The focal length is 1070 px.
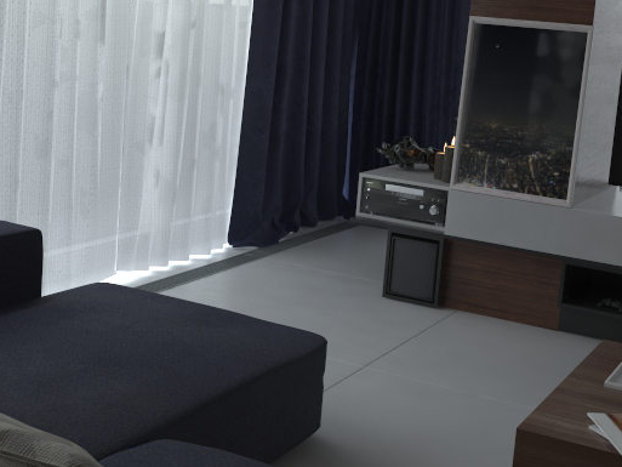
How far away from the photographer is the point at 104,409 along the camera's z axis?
229 cm

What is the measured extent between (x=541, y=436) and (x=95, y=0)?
8.26ft

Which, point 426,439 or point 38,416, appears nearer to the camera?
point 38,416

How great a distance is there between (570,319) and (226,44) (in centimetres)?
193

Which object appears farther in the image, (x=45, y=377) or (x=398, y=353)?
(x=398, y=353)

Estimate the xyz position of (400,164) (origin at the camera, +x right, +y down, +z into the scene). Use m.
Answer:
(0.40, -0.31, 4.79)

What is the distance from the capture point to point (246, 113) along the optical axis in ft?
16.8

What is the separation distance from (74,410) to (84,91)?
6.82 ft

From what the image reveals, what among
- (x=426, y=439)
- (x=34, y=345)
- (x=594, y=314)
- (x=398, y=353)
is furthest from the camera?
(x=594, y=314)

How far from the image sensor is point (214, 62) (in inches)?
190

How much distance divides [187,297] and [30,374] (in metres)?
1.92

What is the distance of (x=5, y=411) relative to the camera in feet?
7.20

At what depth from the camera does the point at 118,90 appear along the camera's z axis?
13.9 feet

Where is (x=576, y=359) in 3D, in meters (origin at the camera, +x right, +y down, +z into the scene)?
(0.97, 0.46, 3.93)

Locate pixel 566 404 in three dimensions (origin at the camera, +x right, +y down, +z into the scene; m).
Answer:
(0.59, 0.39, 2.48)

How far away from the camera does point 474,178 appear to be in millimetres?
4292

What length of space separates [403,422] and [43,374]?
120 centimetres

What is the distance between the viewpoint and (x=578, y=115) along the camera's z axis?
160 inches

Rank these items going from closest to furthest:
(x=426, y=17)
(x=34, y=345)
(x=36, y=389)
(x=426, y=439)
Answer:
(x=36, y=389), (x=34, y=345), (x=426, y=439), (x=426, y=17)

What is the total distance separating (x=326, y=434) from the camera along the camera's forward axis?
121 inches

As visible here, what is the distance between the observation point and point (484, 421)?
10.7 ft

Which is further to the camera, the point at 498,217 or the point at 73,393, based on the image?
the point at 498,217

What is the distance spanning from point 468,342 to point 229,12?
6.08 ft
